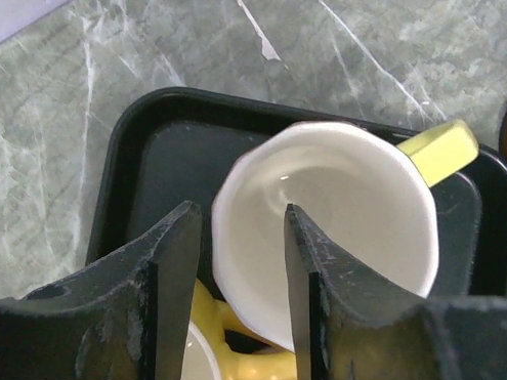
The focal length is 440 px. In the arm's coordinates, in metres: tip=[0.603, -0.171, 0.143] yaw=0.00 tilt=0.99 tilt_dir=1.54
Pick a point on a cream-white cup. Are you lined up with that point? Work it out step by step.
Cream-white cup: pixel (325, 166)
Where the gripper would land if lowered vertically: (241, 209)
Gap right in the image ≈ 0.030 m
Gap up in the image ≈ 0.016 m
Image right, in the arm's axes = (cos(yaw), sin(yaw)) = (cos(0.00), sin(0.00)) = (1.000, 0.000)
Image up, in the arm's axes = (-sin(yaw), cos(yaw)) = (0.000, 1.000)
Move = gap right · image right + gap up · image up = 0.030 · (1.000, 0.000) + 0.016 · (0.000, 1.000) = (0.030, 0.016) m
New position = tip + move = (0.603, -0.171) + (0.030, 0.016) = (0.633, -0.155) m
Length of the move = √(0.030² + 0.016²) = 0.034 m
Lined up (within 0.02 m)? 0.034 ≥ 0.02, so no
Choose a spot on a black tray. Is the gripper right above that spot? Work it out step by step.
Black tray: pixel (185, 129)
Where the gripper would land if lowered vertically: (241, 209)
Gap right in the image ≈ -0.034 m
Gap up in the image ≈ 0.046 m
Image right, in the arm's axes = (cos(yaw), sin(yaw)) = (cos(0.00), sin(0.00)) = (1.000, 0.000)
Image up, in the arm's axes = (-sin(yaw), cos(yaw)) = (0.000, 1.000)
Move = gap right · image right + gap up · image up = -0.034 · (1.000, 0.000) + 0.046 · (0.000, 1.000) = (-0.034, 0.046) m
New position = tip + move = (0.603, -0.171) + (-0.034, 0.046) = (0.569, -0.125) m
Length of the move = √((-0.034)² + 0.046²) = 0.057 m
Lined up (within 0.02 m)? 0.057 ≥ 0.02, so no
